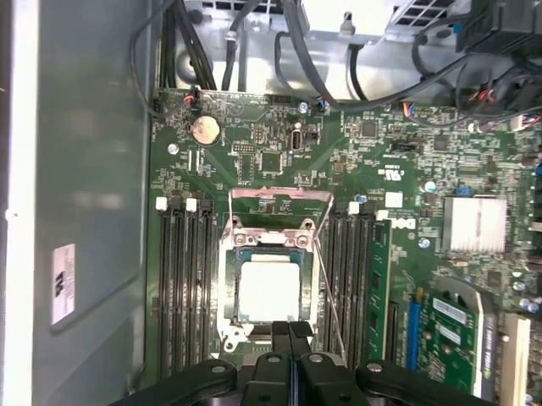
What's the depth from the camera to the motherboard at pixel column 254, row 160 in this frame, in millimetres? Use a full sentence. The distance between the camera and the motherboard at pixel column 254, row 160 comes out to 254mm.
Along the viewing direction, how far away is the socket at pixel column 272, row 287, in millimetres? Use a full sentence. The range from the camera to the socket at pixel column 272, row 287 is 249mm.
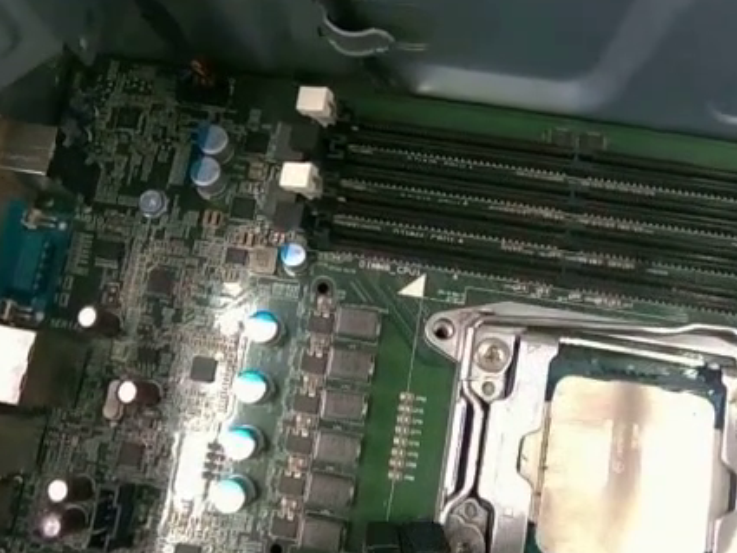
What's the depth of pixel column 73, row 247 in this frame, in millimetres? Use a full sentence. The distance between the camera and pixel column 73, row 247 comes out to 186mm.
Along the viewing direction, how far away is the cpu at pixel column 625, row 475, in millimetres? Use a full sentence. The range from the camera to the cpu at pixel column 625, row 475 is 162mm.
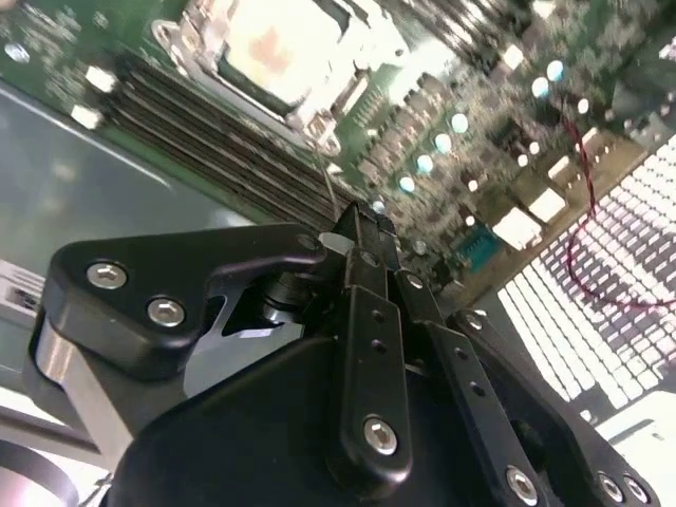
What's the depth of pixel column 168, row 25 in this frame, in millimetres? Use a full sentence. The distance between the camera and pixel column 168, row 25 comes out to 191mm.
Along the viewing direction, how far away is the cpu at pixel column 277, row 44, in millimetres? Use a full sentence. The range from the camera to the cpu at pixel column 277, row 44 is 191mm.
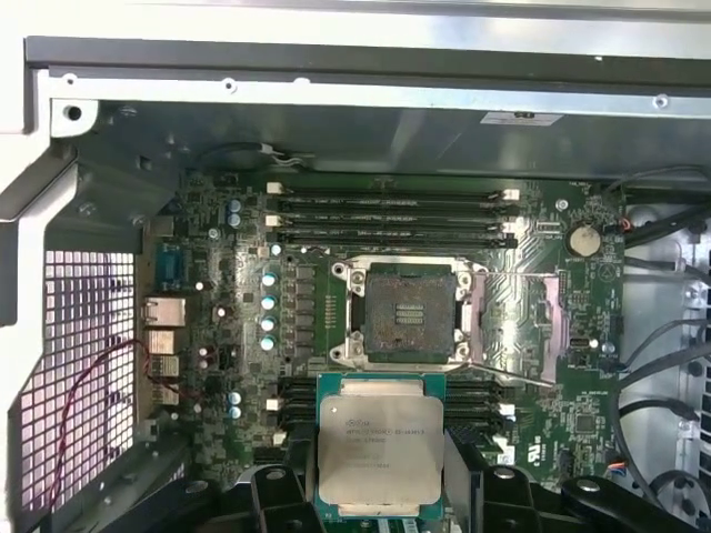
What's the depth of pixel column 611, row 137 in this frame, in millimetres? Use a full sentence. The distance between the camera and pixel column 611, row 137 comes out to 198mm.
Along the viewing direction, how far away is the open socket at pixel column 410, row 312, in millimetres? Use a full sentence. The range from the camera to the open socket at pixel column 410, row 312 is 289mm.
